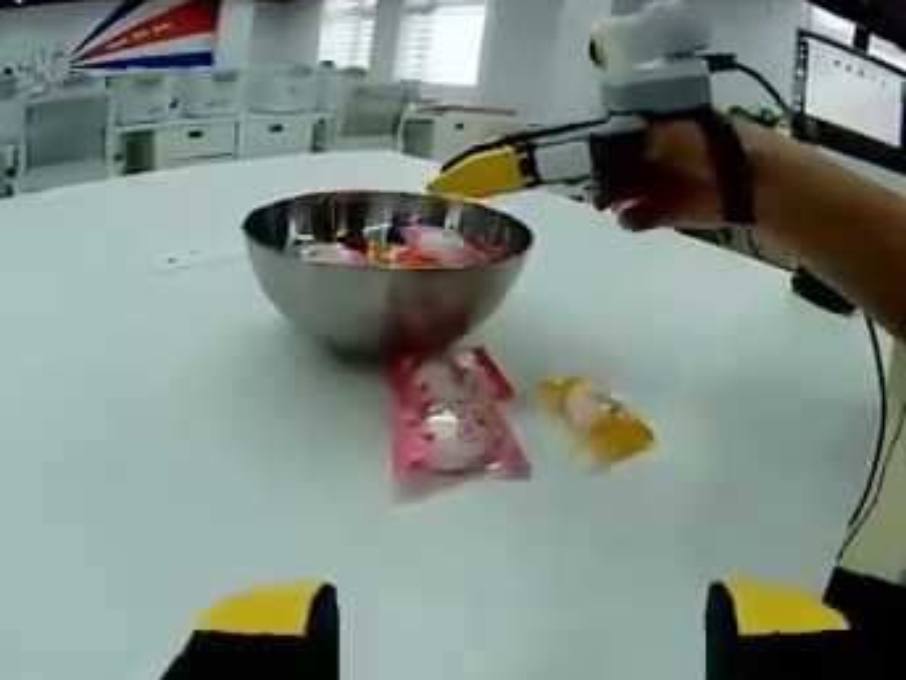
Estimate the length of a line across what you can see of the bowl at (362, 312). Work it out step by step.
Real size ≈ 15.8 cm
Opposite edges: (256, 275), (517, 275)
Size in pixels = 517 − 256 = 261 px
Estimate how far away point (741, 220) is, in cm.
34.6
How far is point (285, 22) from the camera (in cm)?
578.5
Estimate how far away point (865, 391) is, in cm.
43.1
